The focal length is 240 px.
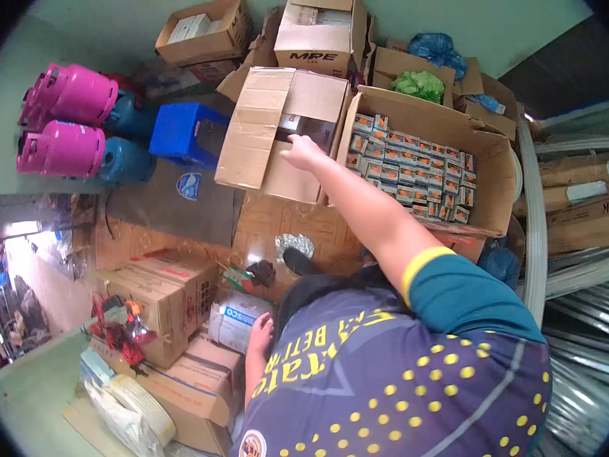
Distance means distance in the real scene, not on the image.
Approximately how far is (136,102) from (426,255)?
5.611 ft

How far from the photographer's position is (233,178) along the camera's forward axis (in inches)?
26.31

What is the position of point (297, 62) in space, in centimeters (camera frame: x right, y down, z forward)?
(-3.1, -68.2, 78.3)

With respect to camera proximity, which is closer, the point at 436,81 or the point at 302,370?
the point at 302,370

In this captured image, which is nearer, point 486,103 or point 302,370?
point 302,370

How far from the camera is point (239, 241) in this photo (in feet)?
4.85

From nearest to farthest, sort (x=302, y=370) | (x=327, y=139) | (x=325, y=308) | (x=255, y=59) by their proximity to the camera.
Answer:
(x=302, y=370) → (x=325, y=308) → (x=327, y=139) → (x=255, y=59)

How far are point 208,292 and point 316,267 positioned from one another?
713mm

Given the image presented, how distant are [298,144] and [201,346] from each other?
4.104 feet

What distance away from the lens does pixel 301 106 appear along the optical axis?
2.165 ft

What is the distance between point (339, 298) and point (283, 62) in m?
0.92

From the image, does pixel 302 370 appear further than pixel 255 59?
No

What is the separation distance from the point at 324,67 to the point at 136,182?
155.4 centimetres

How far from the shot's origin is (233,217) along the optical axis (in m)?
1.47

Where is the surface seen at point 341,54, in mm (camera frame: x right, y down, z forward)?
(140, -679, 718)

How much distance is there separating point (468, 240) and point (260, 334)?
0.93 meters

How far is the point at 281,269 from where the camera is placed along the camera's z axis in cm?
146.6

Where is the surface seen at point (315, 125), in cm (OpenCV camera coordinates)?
(3.9, -38.7, 82.5)

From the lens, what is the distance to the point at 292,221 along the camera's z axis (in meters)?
1.46

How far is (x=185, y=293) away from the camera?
106.7 centimetres

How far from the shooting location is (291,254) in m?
1.45

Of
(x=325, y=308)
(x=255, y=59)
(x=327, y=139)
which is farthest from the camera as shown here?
(x=255, y=59)

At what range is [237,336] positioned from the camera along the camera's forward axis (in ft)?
3.79
